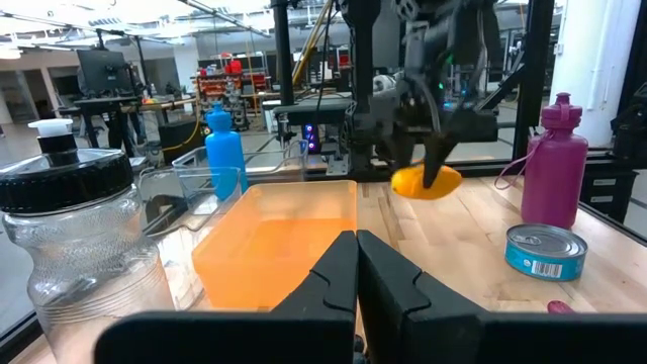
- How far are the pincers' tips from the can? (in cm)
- My estimate: 37.3cm.
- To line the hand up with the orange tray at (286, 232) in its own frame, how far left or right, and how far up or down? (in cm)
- Move the gripper 7.8cm left and 20.4cm down.
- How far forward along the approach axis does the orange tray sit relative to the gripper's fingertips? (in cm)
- Roughly 39.0cm.
